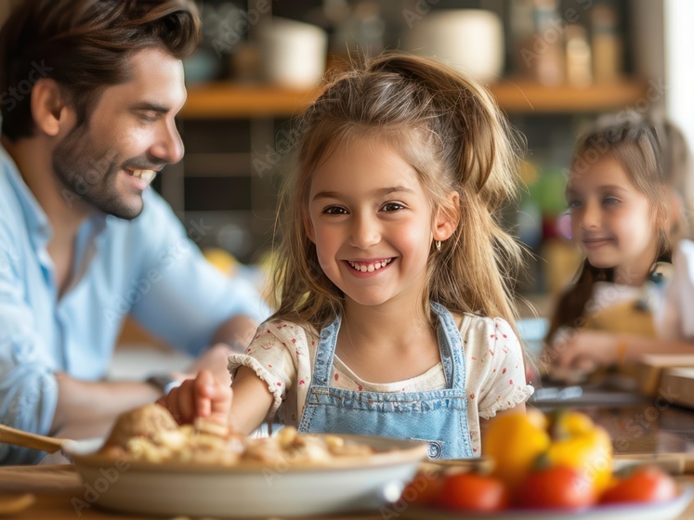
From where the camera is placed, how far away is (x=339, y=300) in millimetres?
1173

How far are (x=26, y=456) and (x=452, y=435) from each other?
25.8 inches

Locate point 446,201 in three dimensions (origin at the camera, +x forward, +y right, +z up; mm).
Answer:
(1158, 117, 70)

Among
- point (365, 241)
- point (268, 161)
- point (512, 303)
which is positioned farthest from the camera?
point (268, 161)

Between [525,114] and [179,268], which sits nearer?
[179,268]

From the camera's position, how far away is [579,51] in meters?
4.16

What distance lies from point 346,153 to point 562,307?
2.92ft

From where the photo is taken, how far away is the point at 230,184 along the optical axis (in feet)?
14.7

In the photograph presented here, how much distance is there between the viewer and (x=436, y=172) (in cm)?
114

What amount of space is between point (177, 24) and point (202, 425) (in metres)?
0.74

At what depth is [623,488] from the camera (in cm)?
62

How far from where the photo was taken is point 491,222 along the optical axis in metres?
1.23

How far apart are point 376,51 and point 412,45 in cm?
21

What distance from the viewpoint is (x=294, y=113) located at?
1.46 m

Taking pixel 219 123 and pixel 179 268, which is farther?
pixel 219 123

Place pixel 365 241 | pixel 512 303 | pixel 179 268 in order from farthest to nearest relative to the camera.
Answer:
pixel 179 268 > pixel 512 303 > pixel 365 241

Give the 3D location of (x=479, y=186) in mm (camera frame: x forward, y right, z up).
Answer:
(1194, 162, 90)

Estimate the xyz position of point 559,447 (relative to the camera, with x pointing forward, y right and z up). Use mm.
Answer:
(639, 139, -122)

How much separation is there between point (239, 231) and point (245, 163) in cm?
31

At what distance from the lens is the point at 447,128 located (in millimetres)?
1172

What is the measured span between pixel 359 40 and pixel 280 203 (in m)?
3.04

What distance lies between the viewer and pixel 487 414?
1.13 metres

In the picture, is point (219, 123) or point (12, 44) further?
point (219, 123)
